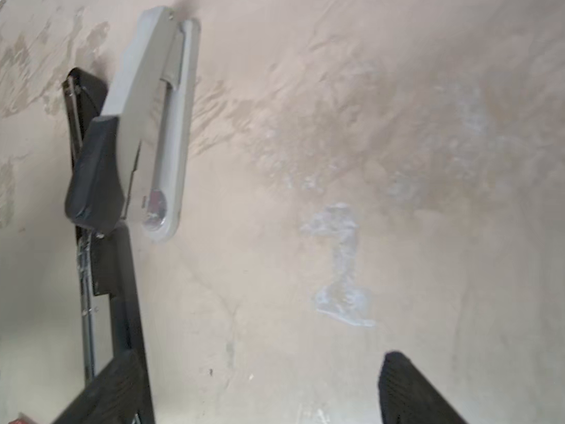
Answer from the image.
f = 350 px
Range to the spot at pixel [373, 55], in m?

0.180 m.

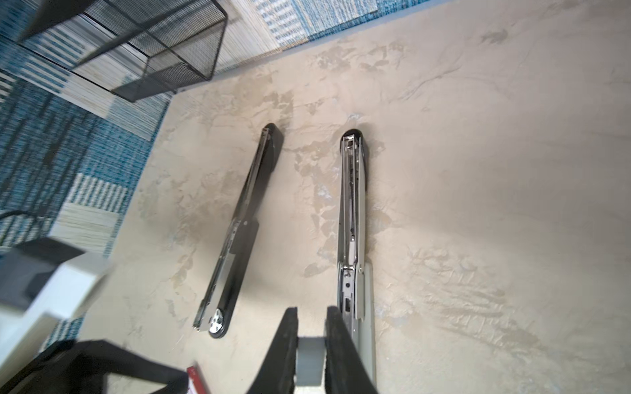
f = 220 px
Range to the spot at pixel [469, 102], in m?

0.230 m.

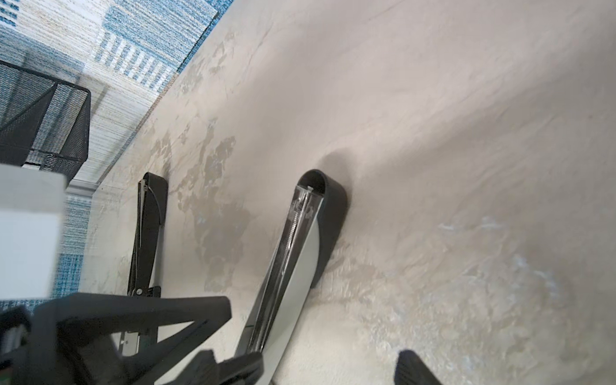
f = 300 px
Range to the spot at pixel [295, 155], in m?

0.231 m.

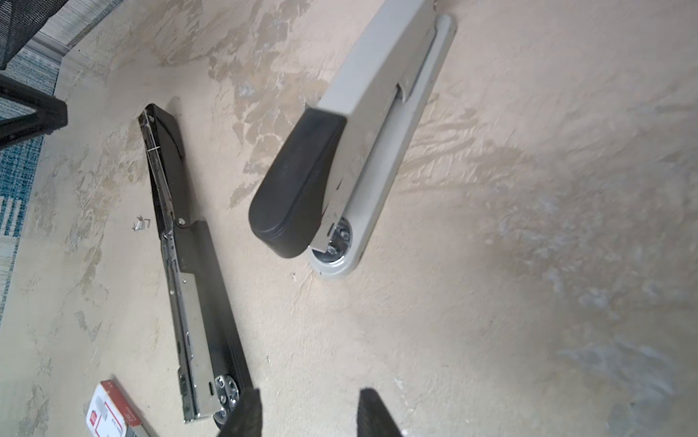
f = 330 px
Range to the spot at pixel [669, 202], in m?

0.139 m.

